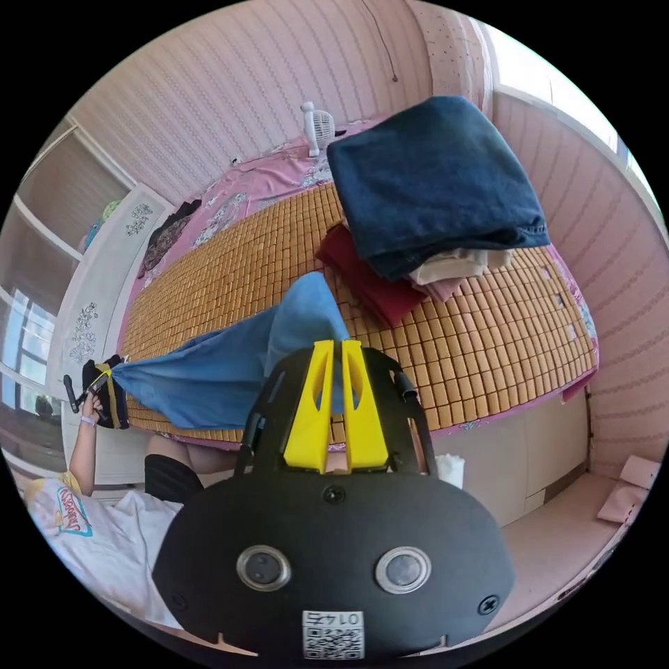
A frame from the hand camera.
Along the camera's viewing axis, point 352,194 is 275 mm out.
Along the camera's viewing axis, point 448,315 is 418 mm out.
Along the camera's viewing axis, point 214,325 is 638 mm out.
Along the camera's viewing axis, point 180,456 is 585 mm out.
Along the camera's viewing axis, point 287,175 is 884 mm out.
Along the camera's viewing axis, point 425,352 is 411 mm out.
